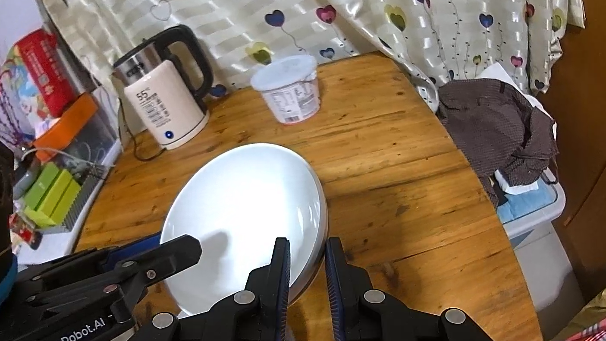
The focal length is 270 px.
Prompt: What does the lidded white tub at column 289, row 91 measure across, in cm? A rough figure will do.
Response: about 10 centimeters

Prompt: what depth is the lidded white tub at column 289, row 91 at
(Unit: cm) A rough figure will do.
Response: about 40 centimeters

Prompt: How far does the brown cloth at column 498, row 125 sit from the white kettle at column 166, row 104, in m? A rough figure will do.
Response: about 0.75 meters

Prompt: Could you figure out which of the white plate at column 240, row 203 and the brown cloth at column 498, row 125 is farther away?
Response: the brown cloth

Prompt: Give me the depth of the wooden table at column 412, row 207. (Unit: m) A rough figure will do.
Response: about 0.28 meters

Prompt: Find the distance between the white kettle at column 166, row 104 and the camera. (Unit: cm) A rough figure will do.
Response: about 48 centimeters

